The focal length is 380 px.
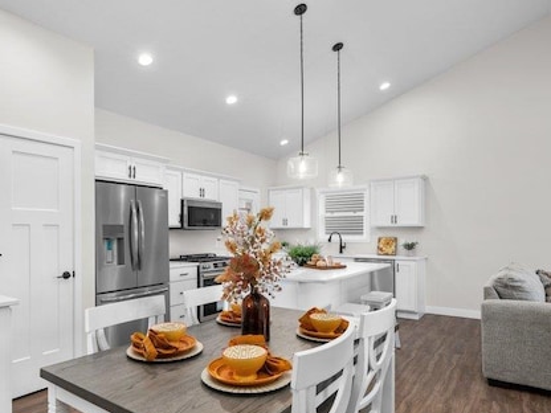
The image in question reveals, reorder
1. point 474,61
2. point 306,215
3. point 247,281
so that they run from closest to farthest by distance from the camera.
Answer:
point 247,281 < point 474,61 < point 306,215

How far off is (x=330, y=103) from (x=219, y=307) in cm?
360

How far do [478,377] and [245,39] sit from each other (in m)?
4.04

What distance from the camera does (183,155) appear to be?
5.73 metres

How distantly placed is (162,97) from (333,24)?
216 centimetres

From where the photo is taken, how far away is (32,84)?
3053 millimetres

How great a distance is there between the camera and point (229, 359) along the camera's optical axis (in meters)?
1.27

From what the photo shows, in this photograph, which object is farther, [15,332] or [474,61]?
[474,61]

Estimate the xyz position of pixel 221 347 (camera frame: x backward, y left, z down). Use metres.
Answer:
(-1.64, 0.24, 0.63)

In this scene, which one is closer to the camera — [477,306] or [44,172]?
[44,172]

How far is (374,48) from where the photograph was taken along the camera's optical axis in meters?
5.07

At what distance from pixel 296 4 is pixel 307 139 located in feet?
11.3

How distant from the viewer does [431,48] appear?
18.0 ft

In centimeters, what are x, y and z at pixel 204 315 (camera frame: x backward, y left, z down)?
(-475, 92, 141)

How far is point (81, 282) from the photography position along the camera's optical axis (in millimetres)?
3261

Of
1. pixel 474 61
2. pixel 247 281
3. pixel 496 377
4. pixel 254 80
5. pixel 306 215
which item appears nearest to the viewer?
pixel 247 281

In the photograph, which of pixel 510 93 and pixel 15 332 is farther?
pixel 510 93

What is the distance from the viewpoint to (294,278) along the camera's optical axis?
3242mm

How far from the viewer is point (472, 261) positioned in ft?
19.4

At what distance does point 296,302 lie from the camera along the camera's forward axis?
3.38 m

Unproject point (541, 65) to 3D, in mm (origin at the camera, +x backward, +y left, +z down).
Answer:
(-5712, -3621, -1920)

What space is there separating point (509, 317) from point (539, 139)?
349 centimetres

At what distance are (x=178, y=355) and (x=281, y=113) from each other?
5.07 meters
